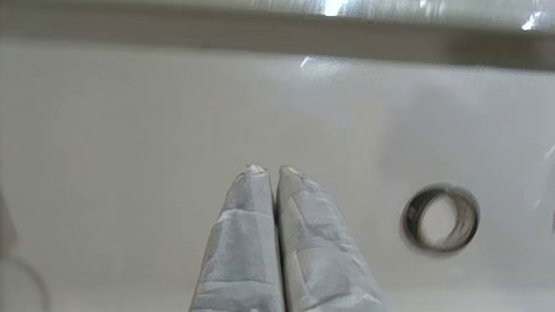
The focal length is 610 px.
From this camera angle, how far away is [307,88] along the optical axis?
560 mm

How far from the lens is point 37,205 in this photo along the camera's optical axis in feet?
1.709

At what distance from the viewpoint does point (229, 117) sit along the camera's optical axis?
54.8 cm

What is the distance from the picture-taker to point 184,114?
539mm

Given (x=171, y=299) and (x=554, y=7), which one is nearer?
(x=554, y=7)

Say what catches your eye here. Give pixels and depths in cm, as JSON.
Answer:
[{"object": "drawer", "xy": [143, 155], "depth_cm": 53.5}]

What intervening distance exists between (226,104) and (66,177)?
0.156m

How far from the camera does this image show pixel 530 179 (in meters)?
0.622

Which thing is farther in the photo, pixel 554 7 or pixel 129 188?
pixel 129 188

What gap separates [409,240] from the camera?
0.600 metres

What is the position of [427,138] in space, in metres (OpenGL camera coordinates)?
(0.140, 0.015, -0.592)

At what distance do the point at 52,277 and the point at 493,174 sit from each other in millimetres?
432

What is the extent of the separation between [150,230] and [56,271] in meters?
0.094

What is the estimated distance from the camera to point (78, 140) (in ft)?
1.714

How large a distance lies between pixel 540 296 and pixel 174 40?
451 mm

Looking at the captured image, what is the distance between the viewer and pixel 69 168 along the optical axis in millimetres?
523

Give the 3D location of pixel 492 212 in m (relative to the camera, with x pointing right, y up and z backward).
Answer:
(0.211, -0.057, -0.618)

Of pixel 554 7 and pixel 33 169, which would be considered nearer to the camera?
pixel 554 7
